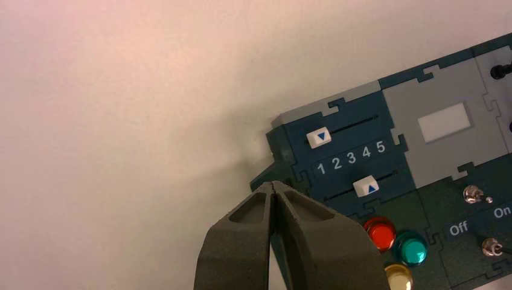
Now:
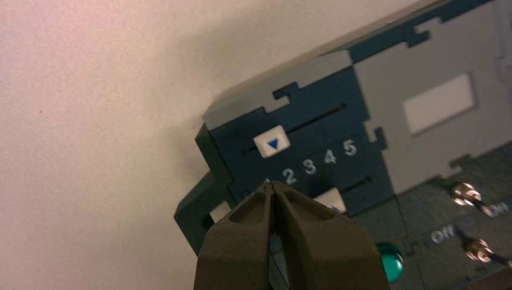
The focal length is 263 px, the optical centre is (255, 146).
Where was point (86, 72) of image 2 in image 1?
[184, 92]
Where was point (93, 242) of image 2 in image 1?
[160, 227]
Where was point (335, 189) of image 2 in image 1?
[371, 177]
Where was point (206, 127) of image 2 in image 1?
[281, 122]
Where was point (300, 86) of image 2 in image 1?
[346, 100]
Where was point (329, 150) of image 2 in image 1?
[366, 147]
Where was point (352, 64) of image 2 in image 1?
[381, 90]
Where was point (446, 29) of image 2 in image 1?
[444, 73]
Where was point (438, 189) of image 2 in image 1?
[451, 188]
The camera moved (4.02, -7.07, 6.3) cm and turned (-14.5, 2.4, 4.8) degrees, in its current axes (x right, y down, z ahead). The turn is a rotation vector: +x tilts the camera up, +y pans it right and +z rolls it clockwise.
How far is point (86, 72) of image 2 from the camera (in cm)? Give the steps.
Same point in image 1: (184, 92)
Lens distortion: small
Without the rotation = (184, 92) rotated by (14.5, -2.4, -4.8) degrees = (157, 24)
Shift in x = 157 - 86 = 71 px
Pixels from centre = 157 - 255 = -98 px
Depth = (focal length · move right - pixels from centre · move ahead) / shift = (263 · 4.02 - (-98) · 6.3) / 71 = (1057.26 - (-617.4)) / 71 = 1674.66 / 71 = 23.6 cm
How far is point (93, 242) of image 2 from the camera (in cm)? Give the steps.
Same point in image 1: (160, 227)
Lens distortion: small
Without the rotation = (160, 227) rotated by (14.5, -2.4, -4.8) degrees = (156, 167)
Shift in y = 167 - 242 = -75 px
Pixels from centre = 167 - 146 = 21 px
Depth = (focal length · move down - pixels from centre · move ahead) / shift = (263 · (-7.07) - 21 · 6.3) / (-75) = (-1859.41 - 132.3) / (-75) = -1991.71 / (-75) = 26.6 cm
